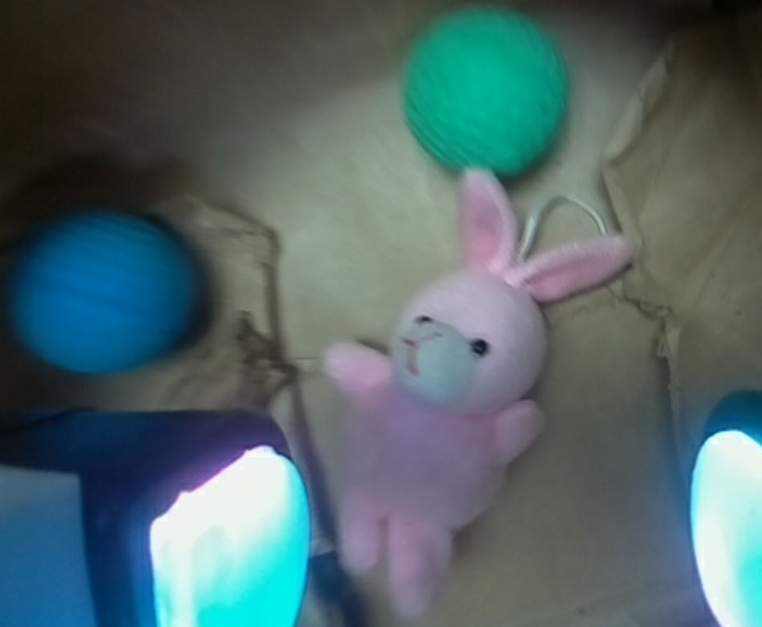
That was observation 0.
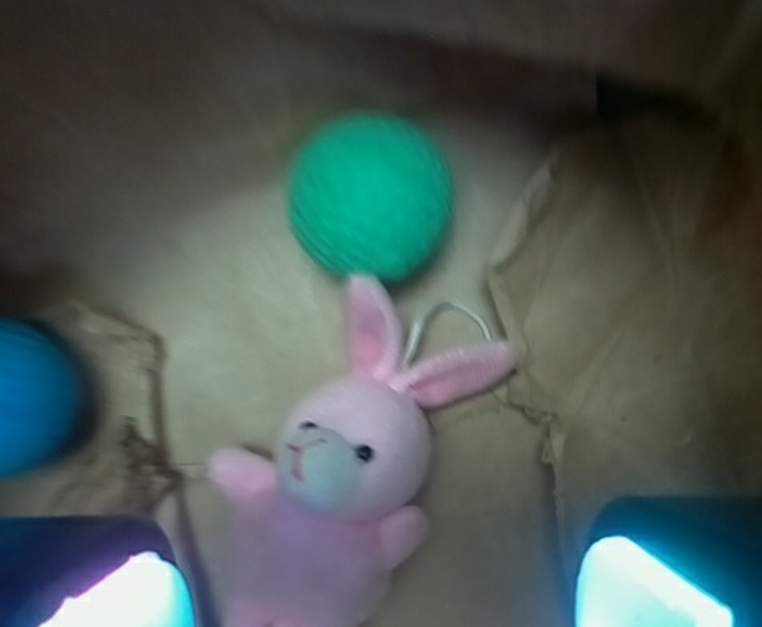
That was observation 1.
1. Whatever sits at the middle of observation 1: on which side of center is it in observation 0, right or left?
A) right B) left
A
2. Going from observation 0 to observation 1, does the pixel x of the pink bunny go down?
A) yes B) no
A
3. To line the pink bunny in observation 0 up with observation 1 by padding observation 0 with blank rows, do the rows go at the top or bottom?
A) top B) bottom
A
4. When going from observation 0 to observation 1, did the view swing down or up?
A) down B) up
B
